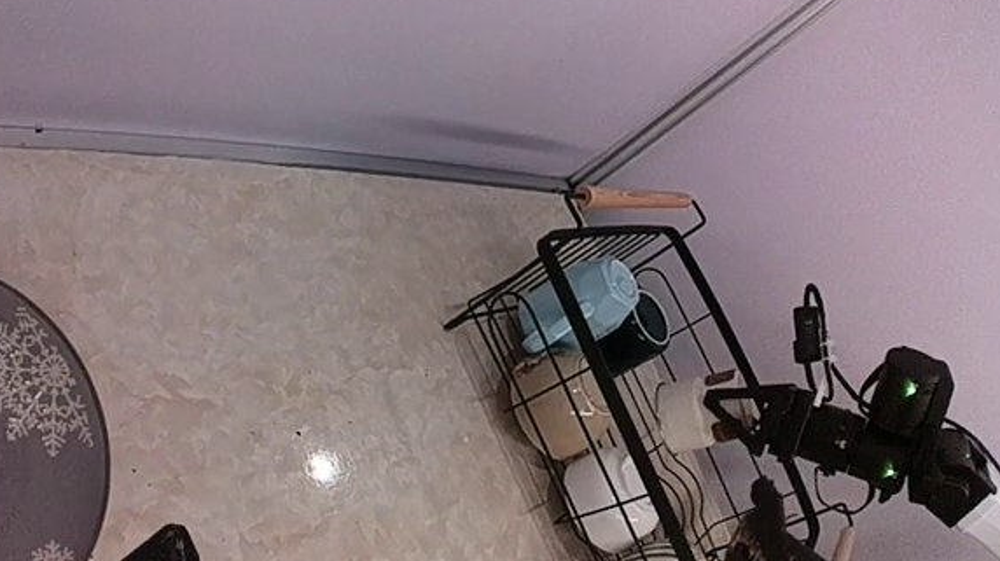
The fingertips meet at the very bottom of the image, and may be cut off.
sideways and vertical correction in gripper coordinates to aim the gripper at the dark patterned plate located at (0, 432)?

25.0 cm to the left / 11.8 cm down

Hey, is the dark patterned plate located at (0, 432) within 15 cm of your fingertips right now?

Nope

